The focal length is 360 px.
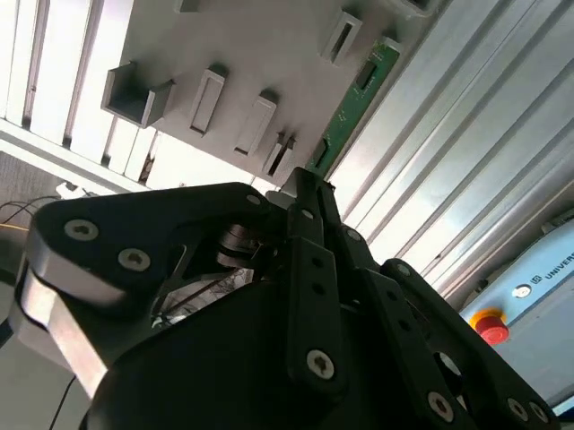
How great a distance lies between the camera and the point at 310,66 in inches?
11.40

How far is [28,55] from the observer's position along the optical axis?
0.308 meters

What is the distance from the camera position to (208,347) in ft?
0.220

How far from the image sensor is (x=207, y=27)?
10.99 inches

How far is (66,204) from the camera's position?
7.8cm

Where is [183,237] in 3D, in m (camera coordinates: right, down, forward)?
(-0.027, 0.007, 0.094)

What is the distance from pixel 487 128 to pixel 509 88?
3.6 cm

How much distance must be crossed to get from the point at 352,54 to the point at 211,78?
11.6 cm

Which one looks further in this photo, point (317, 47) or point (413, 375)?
point (317, 47)

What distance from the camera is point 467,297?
40.5cm

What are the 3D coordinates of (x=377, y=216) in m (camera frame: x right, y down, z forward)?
(0.094, 0.004, 0.367)

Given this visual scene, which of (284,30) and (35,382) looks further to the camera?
(35,382)

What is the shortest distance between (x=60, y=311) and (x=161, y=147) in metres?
0.296

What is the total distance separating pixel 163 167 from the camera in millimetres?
355

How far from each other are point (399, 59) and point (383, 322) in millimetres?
256

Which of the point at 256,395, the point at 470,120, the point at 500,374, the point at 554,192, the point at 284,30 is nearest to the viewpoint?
the point at 256,395

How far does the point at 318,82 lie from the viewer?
0.296m

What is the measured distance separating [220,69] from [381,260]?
0.256 m

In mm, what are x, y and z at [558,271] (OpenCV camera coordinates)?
(263, 58, 339)

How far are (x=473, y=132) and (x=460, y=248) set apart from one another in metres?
0.130

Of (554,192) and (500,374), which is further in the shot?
(554,192)

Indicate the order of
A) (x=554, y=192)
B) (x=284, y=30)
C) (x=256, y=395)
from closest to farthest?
(x=256, y=395), (x=284, y=30), (x=554, y=192)

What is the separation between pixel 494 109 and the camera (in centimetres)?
30.4
